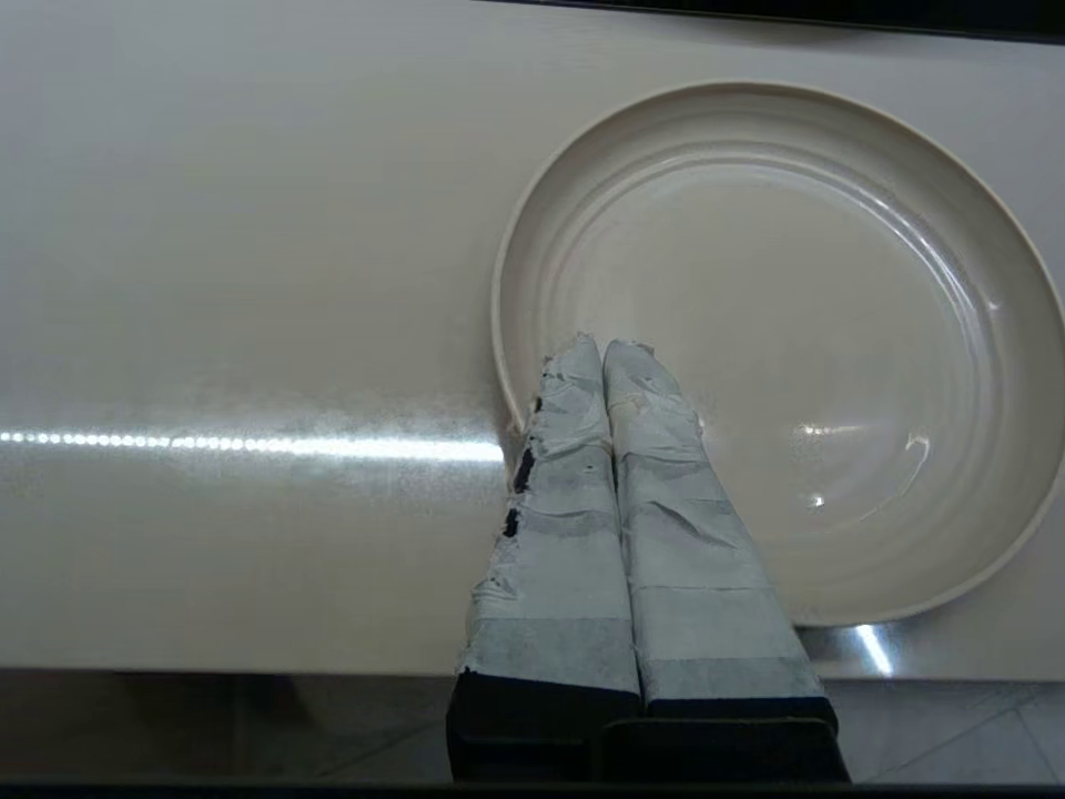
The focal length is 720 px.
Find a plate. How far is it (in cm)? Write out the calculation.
Location: (784, 343)
Edge pixels: (568, 147), (1038, 521)
Apparent span = sqrt((1038 - 568)^2 + (521 - 147)^2) = 601 px
Real span: about 20.9 cm
Depth = focal length * real span / apparent span = 720 * 20.9 / 601 = 25.0 cm
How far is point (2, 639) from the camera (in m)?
0.211
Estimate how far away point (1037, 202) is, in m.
0.311
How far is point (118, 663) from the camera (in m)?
0.212
